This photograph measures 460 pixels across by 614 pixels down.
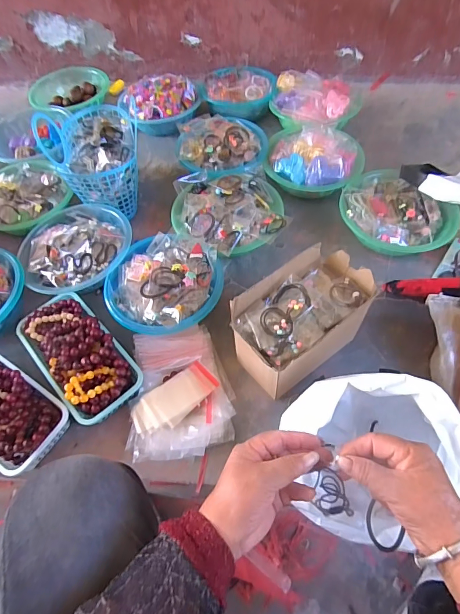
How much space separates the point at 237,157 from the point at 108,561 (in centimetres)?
80.6

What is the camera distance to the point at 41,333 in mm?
671

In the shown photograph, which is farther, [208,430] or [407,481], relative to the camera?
[208,430]

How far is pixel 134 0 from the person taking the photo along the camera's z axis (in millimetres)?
1078

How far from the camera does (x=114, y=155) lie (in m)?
0.85

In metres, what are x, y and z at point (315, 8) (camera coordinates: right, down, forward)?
(0.241, -0.838, 1.072)

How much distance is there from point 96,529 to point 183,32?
1.28 meters

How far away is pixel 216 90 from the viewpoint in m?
1.06

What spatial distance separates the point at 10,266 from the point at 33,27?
33.96 inches

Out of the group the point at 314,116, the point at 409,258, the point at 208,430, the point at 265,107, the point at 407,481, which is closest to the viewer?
the point at 407,481

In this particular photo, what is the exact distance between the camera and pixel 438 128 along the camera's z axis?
108.7 centimetres

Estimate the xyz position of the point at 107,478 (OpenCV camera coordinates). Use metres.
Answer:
(-0.126, 0.177, 0.393)

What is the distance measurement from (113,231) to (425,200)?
67.3cm

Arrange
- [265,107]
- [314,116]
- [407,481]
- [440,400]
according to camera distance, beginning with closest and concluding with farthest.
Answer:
[407,481], [440,400], [314,116], [265,107]

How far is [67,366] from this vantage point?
638 mm

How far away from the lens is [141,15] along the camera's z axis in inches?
43.58

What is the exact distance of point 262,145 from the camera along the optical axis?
0.94 m

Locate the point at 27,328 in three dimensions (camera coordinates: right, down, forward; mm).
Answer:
(-364, 39, 685)

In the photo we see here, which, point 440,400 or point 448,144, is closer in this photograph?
point 440,400

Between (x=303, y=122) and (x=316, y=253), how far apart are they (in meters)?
0.54

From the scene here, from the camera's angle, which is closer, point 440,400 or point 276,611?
point 440,400

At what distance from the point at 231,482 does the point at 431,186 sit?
751 mm

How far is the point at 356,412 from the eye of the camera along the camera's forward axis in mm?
644
